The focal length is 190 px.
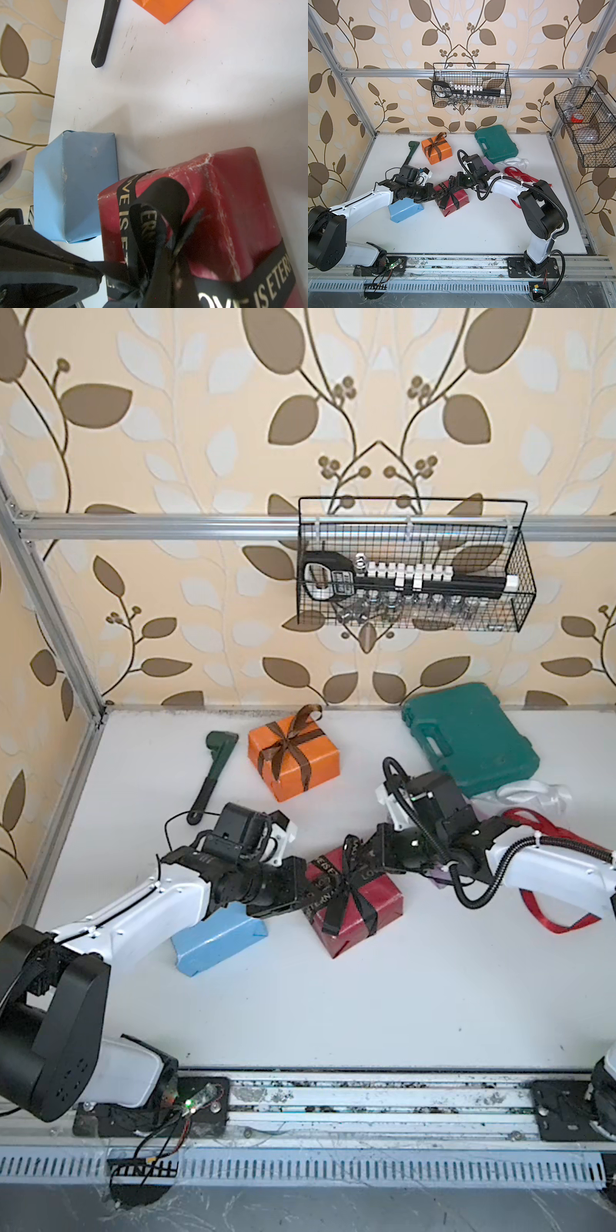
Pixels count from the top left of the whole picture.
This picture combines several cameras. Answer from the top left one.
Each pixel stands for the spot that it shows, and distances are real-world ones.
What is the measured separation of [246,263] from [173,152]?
0.440 ft

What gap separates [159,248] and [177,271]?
0.03 m

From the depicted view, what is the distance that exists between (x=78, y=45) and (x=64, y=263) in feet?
1.38

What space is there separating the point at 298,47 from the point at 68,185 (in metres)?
0.27

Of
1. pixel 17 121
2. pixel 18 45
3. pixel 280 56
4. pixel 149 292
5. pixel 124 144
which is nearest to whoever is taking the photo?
pixel 149 292

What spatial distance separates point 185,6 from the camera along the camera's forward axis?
0.679 feet

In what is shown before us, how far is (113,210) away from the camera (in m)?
0.18

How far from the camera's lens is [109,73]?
0.32 m

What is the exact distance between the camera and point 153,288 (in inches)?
2.71

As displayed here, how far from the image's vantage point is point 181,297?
65 millimetres

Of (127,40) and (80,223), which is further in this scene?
(127,40)

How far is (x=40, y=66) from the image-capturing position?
0.57 meters

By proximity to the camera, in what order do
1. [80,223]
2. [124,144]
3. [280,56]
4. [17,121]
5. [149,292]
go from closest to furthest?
[149,292], [280,56], [80,223], [124,144], [17,121]

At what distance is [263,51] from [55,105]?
50.5 centimetres

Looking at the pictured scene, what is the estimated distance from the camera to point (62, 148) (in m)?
0.26

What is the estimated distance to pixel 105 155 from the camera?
28.3 cm

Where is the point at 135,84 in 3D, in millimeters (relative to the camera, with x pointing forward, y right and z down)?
(267, -24, -91)

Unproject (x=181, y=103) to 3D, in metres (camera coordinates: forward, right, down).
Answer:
(0.208, 0.032, -0.053)

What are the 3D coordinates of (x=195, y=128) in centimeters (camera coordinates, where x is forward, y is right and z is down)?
(19.3, 4.4, -2.5)

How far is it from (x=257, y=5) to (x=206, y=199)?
0.16 metres

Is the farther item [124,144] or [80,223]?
[124,144]

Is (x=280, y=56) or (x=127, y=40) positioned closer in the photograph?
(x=280, y=56)

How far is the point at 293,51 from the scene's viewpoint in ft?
0.44
